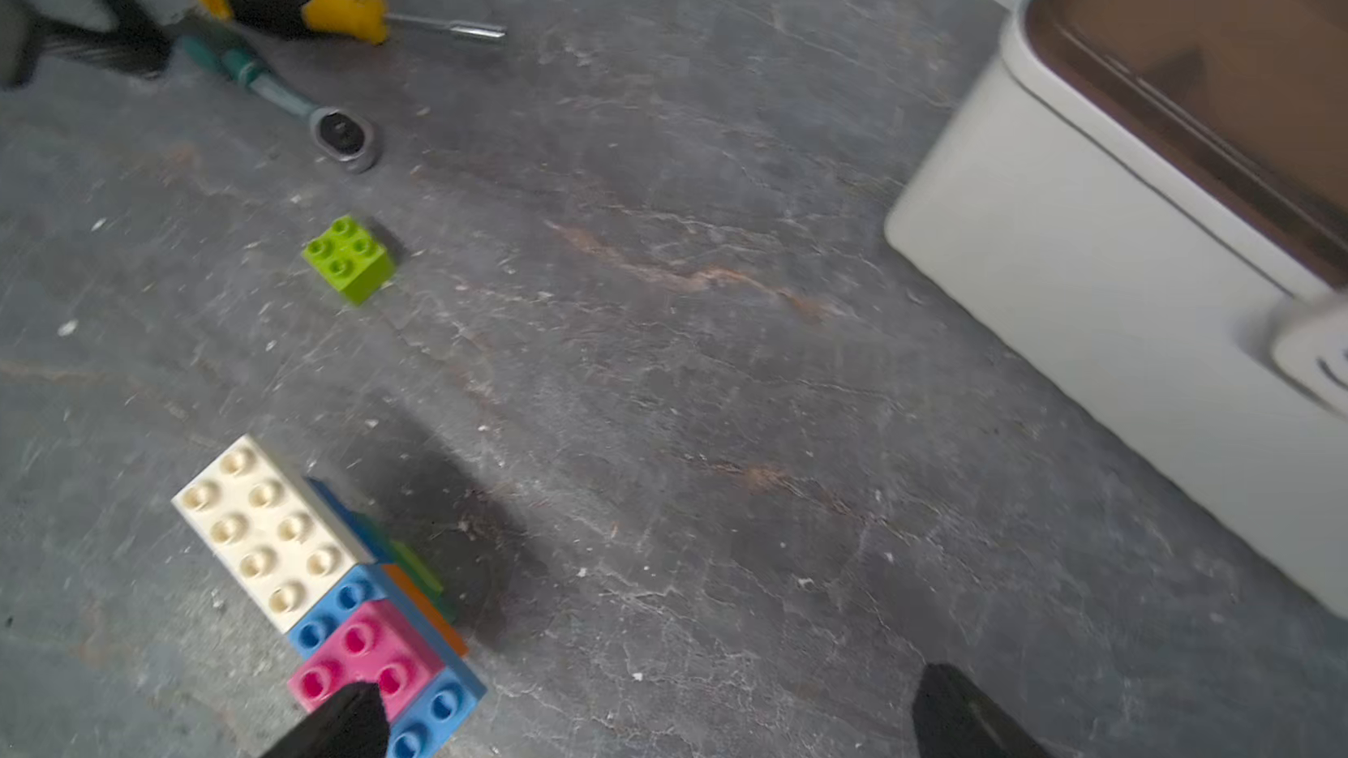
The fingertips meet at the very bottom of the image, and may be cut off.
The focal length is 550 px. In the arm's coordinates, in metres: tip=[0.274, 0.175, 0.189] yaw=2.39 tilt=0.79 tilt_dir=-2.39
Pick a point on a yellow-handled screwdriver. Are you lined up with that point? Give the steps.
Yellow-handled screwdriver: pixel (294, 3)
Where the gripper would land if lowered straight down: (614, 651)
Error right in the image ≈ -0.204 m
Error up in the image ≈ 0.342 m
Image right, in the arm's axes = (cos(yaw), sin(yaw)) = (cos(2.39), sin(2.39)) = (-0.731, 0.683)
Image up, in the arm's axes = (-sin(yaw), cos(yaw)) = (-0.683, -0.731)
Move = error right * image right + error up * image up = -0.204 * (-0.731, 0.683) + 0.342 * (-0.683, -0.731) = (-0.084, -0.389) m
New position = tip + move = (0.274, 0.175) + (-0.084, -0.389) = (0.190, -0.214) m
Length of the move = sqrt((-0.084)^2 + (-0.389)^2) = 0.398 m
Lined up (within 0.02 m)? 0.398 >= 0.02, so no
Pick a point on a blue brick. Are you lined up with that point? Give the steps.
Blue brick: pixel (436, 711)
Where the gripper would land if lowered straight down: (614, 651)
Error right in the image ≈ -0.062 m
Error up in the image ≈ -0.013 m
Image right, in the arm's axes = (cos(yaw), sin(yaw)) = (cos(2.39), sin(2.39)) = (-0.731, 0.683)
Image up, in the arm's axes = (-sin(yaw), cos(yaw)) = (-0.683, -0.731)
Move = error right * image right + error up * image up = -0.062 * (-0.731, 0.683) + (-0.013) * (-0.683, -0.731) = (0.054, -0.033) m
New position = tip + move = (0.274, 0.175) + (0.054, -0.033) = (0.328, 0.142) m
Length of the move = sqrt(0.054^2 + (-0.033)^2) = 0.063 m
Lined up (within 0.02 m)? 0.063 >= 0.02, so no
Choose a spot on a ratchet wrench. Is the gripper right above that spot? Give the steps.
Ratchet wrench: pixel (284, 96)
Where the gripper would land if lowered straight down: (614, 651)
Error right in the image ≈ -0.208 m
Error up in the image ≈ 0.291 m
Image right, in the arm's axes = (cos(yaw), sin(yaw)) = (cos(2.39), sin(2.39)) = (-0.731, 0.683)
Image up, in the arm's axes = (-sin(yaw), cos(yaw)) = (-0.683, -0.731)
Move = error right * image right + error up * image up = -0.208 * (-0.731, 0.683) + 0.291 * (-0.683, -0.731) = (-0.047, -0.355) m
New position = tip + move = (0.274, 0.175) + (-0.047, -0.355) = (0.227, -0.180) m
Length of the move = sqrt((-0.047)^2 + (-0.355)^2) = 0.358 m
Lined up (within 0.02 m)? 0.358 >= 0.02, so no
